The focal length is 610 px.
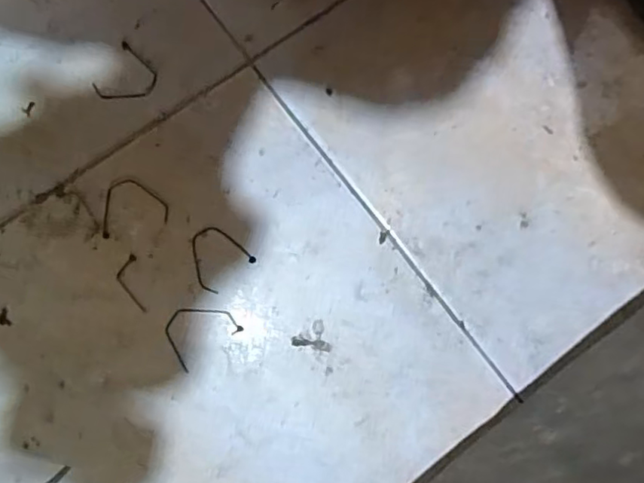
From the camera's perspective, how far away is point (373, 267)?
495mm

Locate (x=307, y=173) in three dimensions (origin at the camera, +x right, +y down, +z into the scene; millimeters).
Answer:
(-15, -56, 502)

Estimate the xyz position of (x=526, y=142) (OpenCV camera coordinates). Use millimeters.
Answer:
(163, -83, 545)

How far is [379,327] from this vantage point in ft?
1.593

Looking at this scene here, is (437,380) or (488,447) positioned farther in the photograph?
(437,380)

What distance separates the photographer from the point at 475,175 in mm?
529

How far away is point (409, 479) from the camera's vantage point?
1.539 ft

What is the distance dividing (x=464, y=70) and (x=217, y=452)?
1.233 ft

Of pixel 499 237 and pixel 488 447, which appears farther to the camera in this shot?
pixel 499 237

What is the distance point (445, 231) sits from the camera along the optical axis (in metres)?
0.514

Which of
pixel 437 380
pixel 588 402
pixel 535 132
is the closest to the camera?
pixel 588 402

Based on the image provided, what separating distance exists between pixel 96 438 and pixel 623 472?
0.324 metres

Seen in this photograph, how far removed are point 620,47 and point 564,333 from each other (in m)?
0.256

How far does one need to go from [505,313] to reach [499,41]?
23.8 centimetres

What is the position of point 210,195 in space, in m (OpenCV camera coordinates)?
(-0.092, -0.037, 0.480)

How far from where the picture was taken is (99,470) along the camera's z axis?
42.2 centimetres

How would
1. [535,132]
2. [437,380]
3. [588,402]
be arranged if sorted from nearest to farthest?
[588,402]
[437,380]
[535,132]

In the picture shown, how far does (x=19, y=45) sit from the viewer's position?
1.559 ft

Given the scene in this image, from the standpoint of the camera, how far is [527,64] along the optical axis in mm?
564

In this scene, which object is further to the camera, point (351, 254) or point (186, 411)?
point (351, 254)

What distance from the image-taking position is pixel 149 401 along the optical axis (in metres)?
0.437

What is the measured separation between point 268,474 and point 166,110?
0.296m

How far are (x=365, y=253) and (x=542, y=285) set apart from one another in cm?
14.1
